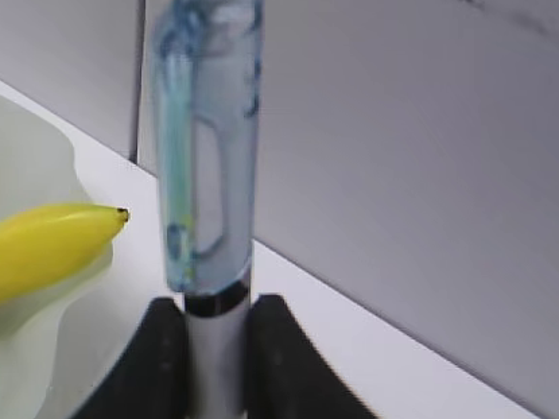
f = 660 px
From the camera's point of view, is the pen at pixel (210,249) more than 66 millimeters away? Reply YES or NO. YES
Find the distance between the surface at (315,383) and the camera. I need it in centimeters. 8.9
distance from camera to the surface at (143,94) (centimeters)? 34.0
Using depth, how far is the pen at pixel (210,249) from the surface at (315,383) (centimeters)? 2.4
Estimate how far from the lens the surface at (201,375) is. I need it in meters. 0.110
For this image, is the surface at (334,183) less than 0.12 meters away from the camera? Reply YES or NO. NO
